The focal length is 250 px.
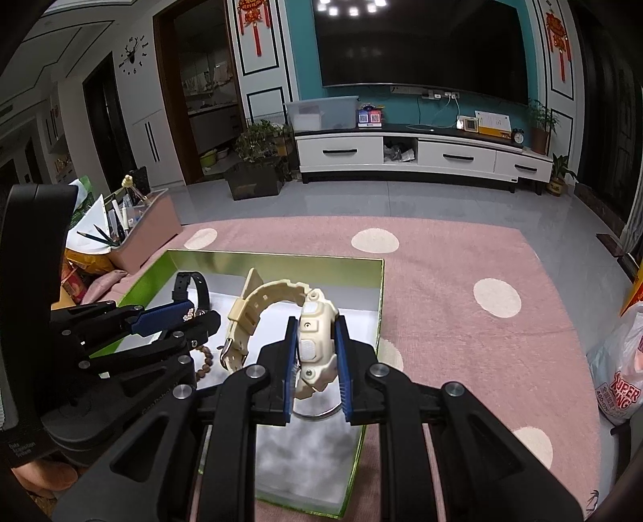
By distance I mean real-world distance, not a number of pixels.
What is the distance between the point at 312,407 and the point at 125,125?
3.454 metres

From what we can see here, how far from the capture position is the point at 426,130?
139.5 centimetres

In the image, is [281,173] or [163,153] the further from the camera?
[163,153]

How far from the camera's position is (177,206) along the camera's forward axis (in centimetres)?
192.2

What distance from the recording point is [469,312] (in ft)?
0.794

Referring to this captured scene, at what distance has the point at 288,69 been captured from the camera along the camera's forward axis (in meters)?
1.498

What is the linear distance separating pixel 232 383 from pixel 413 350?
0.200 metres

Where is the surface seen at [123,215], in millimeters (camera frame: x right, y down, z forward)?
(-387, -90, 376)

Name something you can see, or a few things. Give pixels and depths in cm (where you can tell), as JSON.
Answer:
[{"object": "brown bead bracelet", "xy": [203, 361]}, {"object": "cream watch", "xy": [316, 337], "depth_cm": 10.1}, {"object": "pink dotted cloth", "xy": [442, 261], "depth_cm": 31.6}]

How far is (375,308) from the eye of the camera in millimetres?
260

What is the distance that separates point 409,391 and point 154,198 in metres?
0.547

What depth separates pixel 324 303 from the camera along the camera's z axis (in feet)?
0.386

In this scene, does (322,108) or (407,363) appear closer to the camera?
(407,363)

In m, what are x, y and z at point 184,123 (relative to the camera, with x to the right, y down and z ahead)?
(-1.459, -1.500, 2.108)

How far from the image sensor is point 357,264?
9.02 inches

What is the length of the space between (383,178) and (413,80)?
82.2cm

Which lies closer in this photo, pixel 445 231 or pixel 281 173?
pixel 445 231

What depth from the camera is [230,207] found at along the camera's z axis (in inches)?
65.64
